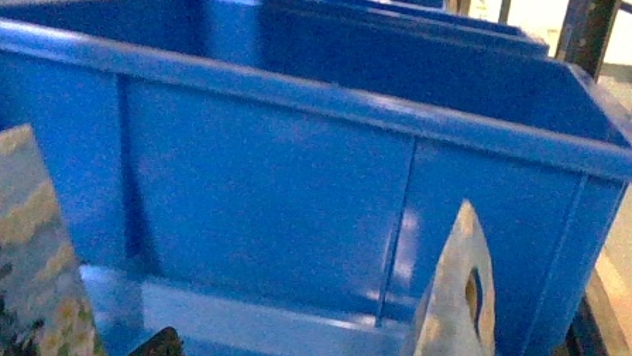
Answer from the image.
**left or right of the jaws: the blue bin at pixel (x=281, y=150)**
left

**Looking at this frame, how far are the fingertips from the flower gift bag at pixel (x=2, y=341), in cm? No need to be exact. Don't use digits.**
twenty-five centimetres

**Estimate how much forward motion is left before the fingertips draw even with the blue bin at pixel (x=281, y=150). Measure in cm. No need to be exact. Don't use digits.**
twenty-three centimetres

